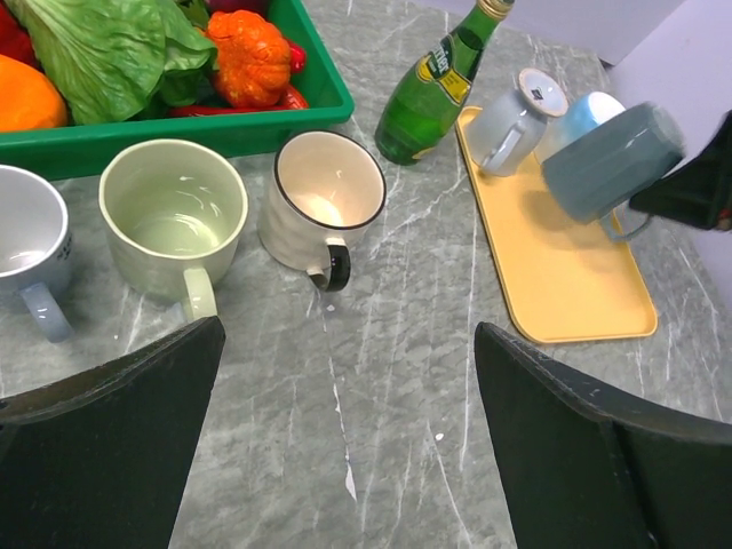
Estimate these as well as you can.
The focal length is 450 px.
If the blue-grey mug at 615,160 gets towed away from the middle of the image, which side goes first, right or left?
Right.
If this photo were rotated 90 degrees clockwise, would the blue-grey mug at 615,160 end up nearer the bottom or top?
Bottom.
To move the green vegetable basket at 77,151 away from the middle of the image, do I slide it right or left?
Left.
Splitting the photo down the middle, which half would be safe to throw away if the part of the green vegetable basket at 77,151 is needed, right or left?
Right.
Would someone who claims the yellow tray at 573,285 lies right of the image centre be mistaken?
No.
